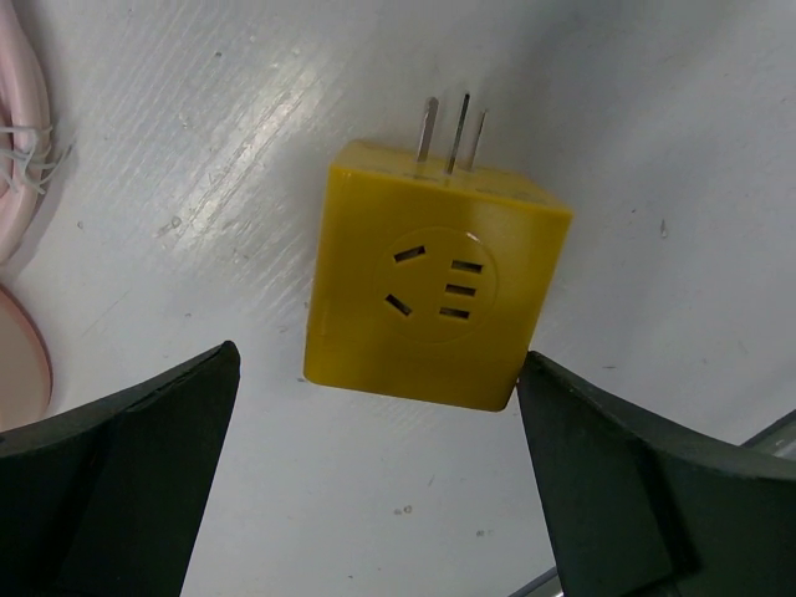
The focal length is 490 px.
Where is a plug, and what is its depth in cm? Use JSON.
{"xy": [438, 249], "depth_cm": 11.6}
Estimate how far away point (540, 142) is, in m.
0.162
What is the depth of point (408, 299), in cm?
12.1
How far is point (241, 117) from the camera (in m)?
0.158
